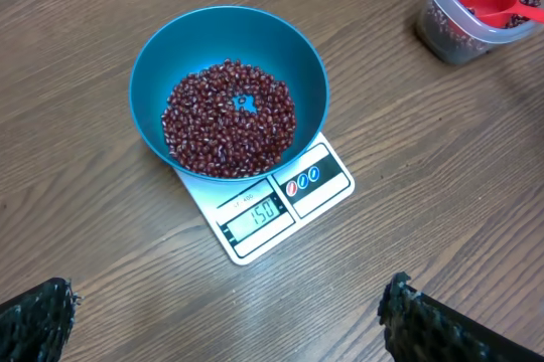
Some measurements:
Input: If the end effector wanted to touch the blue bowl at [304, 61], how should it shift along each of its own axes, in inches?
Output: 2.6 inches right, 1.6 inches up and 9.8 inches forward
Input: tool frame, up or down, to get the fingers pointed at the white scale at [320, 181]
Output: down
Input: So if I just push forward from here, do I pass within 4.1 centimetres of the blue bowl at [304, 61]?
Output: no
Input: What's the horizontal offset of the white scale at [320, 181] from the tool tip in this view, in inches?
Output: 3.7 inches right
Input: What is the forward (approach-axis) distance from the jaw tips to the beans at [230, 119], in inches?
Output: 9.7 inches
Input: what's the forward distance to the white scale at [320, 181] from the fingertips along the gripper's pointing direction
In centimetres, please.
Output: 23.6 centimetres
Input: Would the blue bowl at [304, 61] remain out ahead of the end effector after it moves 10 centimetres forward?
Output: yes
